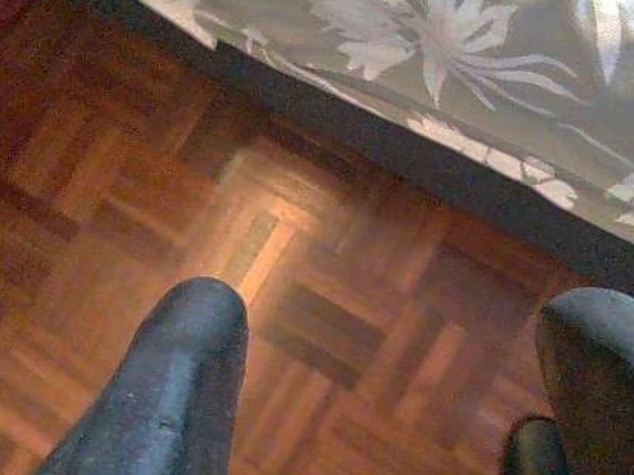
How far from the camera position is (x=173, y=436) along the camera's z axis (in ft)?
0.205

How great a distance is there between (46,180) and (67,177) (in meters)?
0.029

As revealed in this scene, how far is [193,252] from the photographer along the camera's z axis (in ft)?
2.398

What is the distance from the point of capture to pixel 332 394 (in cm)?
68.4

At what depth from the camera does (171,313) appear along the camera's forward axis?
0.086 metres

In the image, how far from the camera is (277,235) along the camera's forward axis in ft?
2.361

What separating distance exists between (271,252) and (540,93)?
1.337ft

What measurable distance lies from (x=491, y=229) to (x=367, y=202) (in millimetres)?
143

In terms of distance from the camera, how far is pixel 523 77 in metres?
0.368

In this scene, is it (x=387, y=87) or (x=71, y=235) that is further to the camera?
(x=71, y=235)

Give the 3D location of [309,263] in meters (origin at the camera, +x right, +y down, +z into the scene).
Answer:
(-0.010, 0.030, 0.710)

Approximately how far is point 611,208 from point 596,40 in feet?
0.491

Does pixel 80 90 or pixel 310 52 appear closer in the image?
pixel 310 52

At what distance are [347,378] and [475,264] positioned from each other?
19.1 centimetres

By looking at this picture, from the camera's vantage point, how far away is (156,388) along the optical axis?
0.067 m

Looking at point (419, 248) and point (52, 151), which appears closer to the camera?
point (419, 248)

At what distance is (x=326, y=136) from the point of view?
0.731 meters

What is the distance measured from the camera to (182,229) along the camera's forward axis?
0.737 metres

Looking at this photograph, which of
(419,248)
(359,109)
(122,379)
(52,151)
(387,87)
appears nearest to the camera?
(122,379)

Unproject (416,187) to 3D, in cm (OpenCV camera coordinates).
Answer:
(11.2, -5.7, 70.3)

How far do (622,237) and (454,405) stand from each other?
0.288 m

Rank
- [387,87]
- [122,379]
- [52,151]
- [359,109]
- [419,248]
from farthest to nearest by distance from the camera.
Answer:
[52,151] → [419,248] → [359,109] → [387,87] → [122,379]

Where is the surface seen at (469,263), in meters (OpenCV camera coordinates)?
(0.169, 0.029, 0.681)
